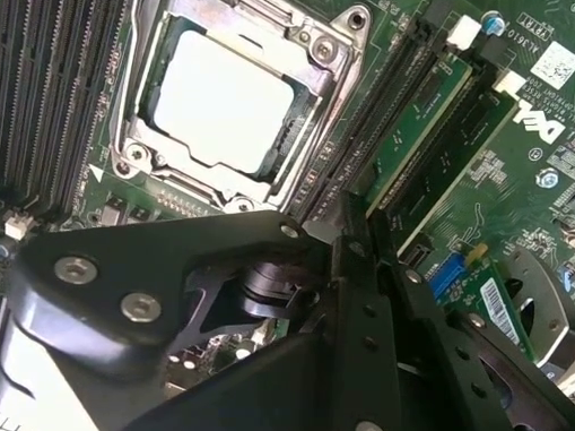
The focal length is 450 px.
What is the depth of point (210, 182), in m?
0.180
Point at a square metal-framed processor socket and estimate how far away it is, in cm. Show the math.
Position in the image: (237, 82)
Endpoints: (127, 70), (338, 115)
Span in pixels = √((338 - 127)² + (115 - 70)²) = 216 px
Physical span ≈ 7.8 cm
Depth = focal length × physical span / span in pixels = 450 × 7.8 / 216 = 16.2 cm
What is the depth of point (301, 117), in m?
0.163
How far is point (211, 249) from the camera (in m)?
0.096
